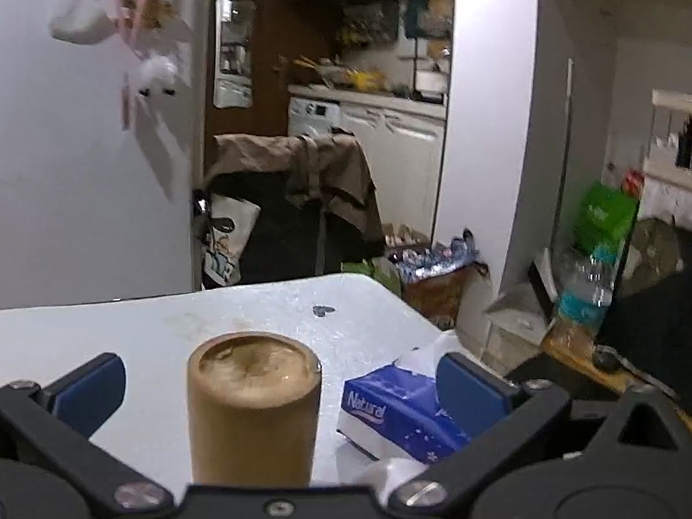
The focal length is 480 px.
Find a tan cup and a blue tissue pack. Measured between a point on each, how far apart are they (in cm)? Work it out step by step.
Tan cup: pixel (253, 420), depth ≈ 20.6 cm
Blue tissue pack: pixel (394, 413), depth ≈ 28.8 cm
Difference in the image plane ≈ 8.9 cm
Depth difference = 28.8 - 20.6 = 8.2 cm
Straight-line distance = √(difference in the image plane² + depth difference²) = √(8.9² + 8.2²) = 12.1 cm
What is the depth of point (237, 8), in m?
2.979
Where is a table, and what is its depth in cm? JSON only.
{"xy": [15, 339], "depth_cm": 42.6}
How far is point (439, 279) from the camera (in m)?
1.666
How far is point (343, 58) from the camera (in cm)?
324.5
